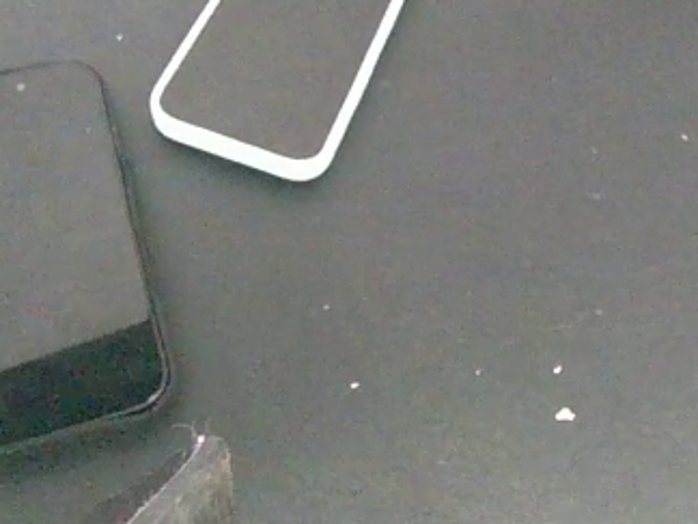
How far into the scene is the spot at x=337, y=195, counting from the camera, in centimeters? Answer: Close to 35cm.
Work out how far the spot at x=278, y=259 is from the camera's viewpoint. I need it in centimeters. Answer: It's 34cm away.
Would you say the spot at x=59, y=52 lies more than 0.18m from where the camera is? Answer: Yep
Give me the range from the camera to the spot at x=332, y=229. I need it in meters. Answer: Estimated at 0.34m.
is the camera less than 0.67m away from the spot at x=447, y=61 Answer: Yep
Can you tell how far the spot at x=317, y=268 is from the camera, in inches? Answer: I'd say 13in.
